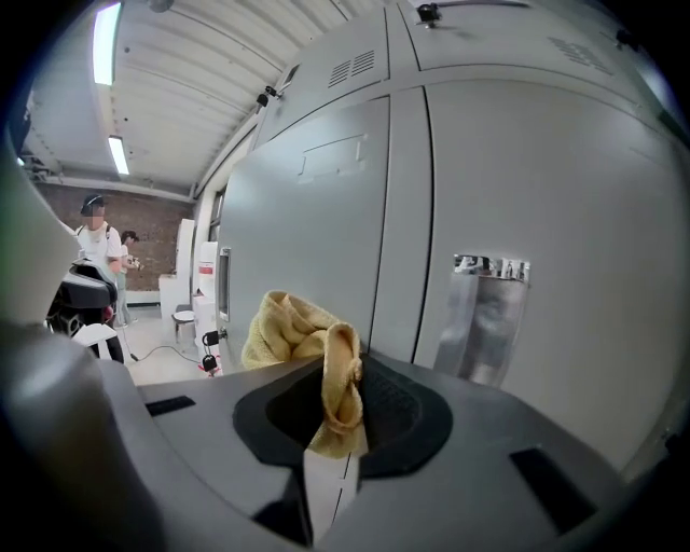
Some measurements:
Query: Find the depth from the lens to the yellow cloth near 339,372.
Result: About 8.8 centimeters.
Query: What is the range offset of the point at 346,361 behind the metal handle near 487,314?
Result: About 2.6 centimeters.
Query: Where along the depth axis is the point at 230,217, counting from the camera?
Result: About 20.9 centimeters.
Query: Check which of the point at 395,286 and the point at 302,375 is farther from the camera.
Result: The point at 395,286.
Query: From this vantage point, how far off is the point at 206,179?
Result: About 236.6 centimeters.
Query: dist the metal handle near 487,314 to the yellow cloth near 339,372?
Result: About 8.9 centimeters.
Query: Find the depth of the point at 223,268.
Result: About 20.9 centimeters.
